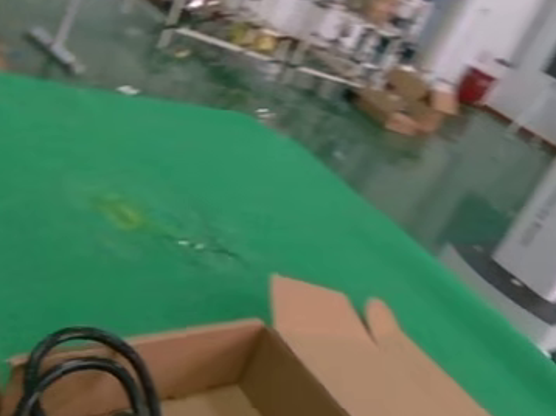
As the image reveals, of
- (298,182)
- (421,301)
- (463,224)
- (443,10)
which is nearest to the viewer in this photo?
(421,301)

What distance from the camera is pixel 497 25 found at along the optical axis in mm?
6404

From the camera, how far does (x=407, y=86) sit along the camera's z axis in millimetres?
5021

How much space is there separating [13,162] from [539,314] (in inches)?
79.02

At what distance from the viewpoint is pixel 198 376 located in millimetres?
400

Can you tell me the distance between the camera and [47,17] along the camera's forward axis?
379.8 centimetres

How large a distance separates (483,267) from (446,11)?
4.458m

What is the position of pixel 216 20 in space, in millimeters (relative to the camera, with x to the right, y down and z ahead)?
(-456, -1398, 4507)

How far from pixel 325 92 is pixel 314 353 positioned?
476.3 cm

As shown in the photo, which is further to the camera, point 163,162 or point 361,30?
point 361,30

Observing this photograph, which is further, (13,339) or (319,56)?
(319,56)

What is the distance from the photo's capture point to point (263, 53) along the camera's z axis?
4.579 meters

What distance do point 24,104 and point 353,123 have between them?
3.980 metres

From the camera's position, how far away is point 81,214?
537mm

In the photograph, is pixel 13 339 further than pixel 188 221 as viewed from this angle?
No

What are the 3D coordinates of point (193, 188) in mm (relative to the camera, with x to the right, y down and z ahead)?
(-93, -22, 676)

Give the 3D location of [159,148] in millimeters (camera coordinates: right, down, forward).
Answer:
(-142, -72, 732)

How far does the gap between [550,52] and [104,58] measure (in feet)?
16.036

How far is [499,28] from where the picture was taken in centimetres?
643.8

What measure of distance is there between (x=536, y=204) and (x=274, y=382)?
2105 mm

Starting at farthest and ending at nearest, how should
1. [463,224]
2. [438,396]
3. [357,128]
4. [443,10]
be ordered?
[443,10] > [357,128] > [463,224] > [438,396]

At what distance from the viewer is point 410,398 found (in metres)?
0.487

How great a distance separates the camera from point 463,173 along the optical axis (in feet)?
14.885
